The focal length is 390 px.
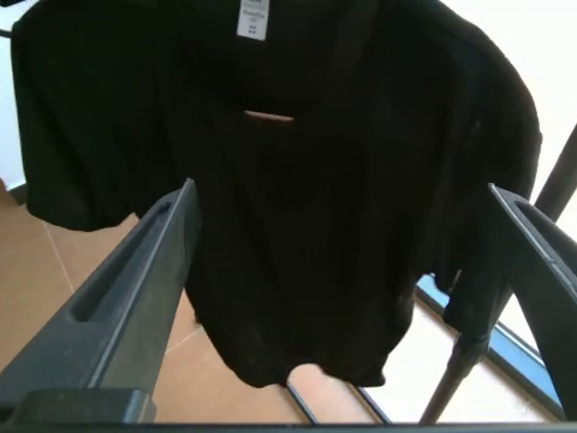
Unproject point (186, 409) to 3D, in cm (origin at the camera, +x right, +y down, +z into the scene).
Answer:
(-30.9, 59.2, 119.5)

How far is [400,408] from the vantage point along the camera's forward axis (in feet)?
3.630

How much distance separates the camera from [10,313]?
1.508 metres

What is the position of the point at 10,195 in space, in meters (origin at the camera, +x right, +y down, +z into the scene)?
(-1.368, -0.103, 1.975)

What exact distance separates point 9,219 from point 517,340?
2.172 m

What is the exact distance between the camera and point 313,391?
3.874ft

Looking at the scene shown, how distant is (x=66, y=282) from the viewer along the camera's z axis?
1576 mm

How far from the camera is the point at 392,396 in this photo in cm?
113.0

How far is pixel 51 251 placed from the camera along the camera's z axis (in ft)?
5.566

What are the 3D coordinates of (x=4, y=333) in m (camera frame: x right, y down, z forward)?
(-1.031, 0.427, 1.454)

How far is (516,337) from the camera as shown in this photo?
47.35 inches

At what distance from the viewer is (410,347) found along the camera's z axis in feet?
3.999

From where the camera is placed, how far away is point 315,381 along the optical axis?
119.5cm
